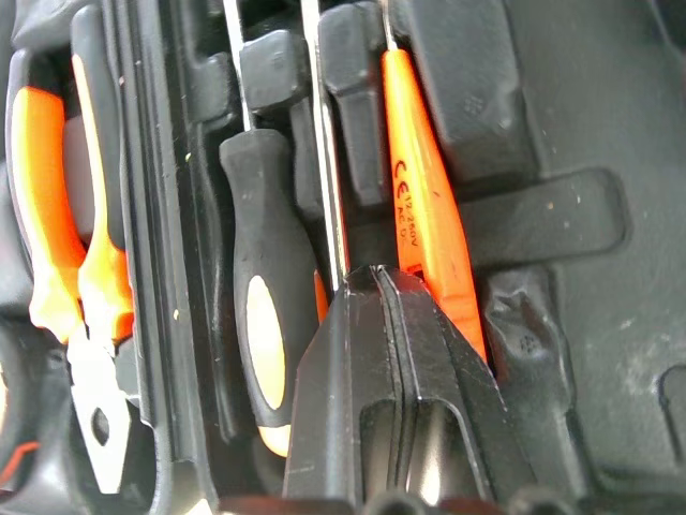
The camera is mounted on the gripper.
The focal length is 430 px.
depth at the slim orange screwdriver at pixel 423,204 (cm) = 9.3
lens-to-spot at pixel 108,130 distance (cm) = 12.3
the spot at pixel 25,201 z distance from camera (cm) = 13.7
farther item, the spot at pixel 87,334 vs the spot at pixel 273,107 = spot at pixel 87,334
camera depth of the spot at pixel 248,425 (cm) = 11.4
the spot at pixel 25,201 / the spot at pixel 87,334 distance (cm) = 4.8
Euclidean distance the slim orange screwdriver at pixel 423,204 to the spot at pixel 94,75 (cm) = 10.5
